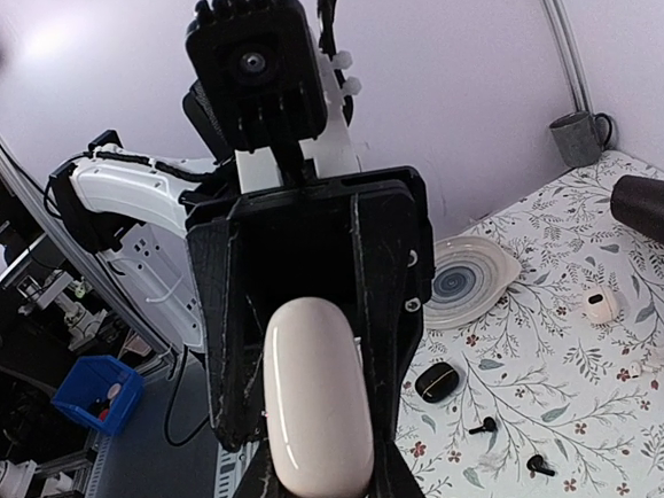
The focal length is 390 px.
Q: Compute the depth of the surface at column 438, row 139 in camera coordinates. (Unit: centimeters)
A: 66.5
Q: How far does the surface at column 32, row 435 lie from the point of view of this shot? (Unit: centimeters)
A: 228.7
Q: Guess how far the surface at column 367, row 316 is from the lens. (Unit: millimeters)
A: 112
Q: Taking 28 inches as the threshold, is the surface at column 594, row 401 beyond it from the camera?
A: no
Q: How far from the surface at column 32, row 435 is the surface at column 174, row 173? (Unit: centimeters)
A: 343.7
